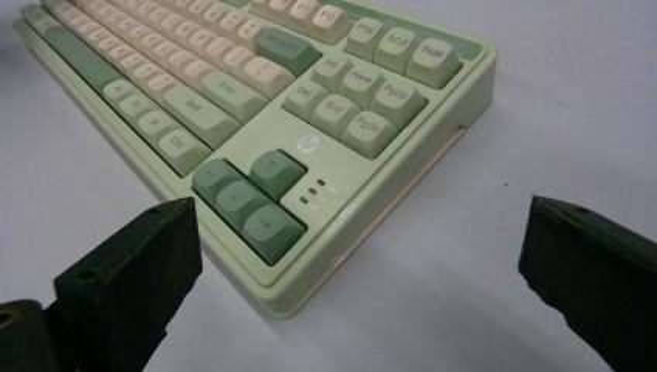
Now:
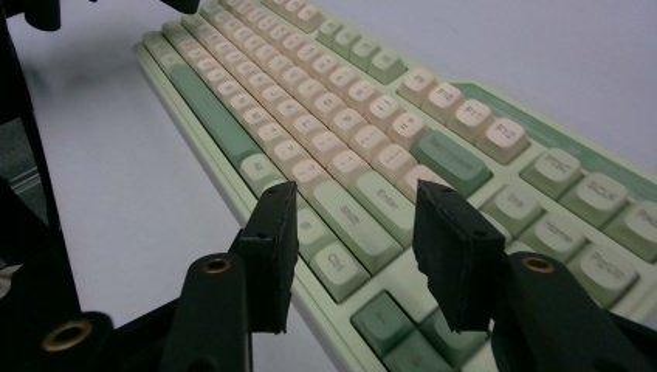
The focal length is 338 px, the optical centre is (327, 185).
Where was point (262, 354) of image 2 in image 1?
hidden
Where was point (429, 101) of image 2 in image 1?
[271, 8]
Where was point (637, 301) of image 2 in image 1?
[424, 119]
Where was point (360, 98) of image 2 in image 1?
[213, 18]
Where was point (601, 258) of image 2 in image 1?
[392, 87]
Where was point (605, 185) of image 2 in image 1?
[400, 35]
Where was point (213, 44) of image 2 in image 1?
[87, 4]
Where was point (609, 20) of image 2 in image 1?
out of view
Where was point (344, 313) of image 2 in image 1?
[187, 184]
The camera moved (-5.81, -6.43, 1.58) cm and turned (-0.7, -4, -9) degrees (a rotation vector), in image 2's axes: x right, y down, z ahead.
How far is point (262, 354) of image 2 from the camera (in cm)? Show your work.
In image 1: hidden, so can't triangulate
Estimated depth ≈ 15.1 cm
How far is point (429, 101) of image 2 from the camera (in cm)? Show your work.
In image 1: (271, 8)
Lens distortion: small
With the camera's turn undone = (271, 8) rotated by (0.7, 4, 9) degrees = (323, -1)
Disparity in x = 323 − 429 = -106 px
Pixels from centre = 323 − 327 = -4 px
Depth = (focal length × move right − pixels from centre × move ahead) ÷ disparity = (338 × (-5.81) − (-4) × 1.58) ÷ (-106) = (-1963.78 − (-6.32)) ÷ (-106) = -1957.46 ÷ (-106) = 18.5 cm
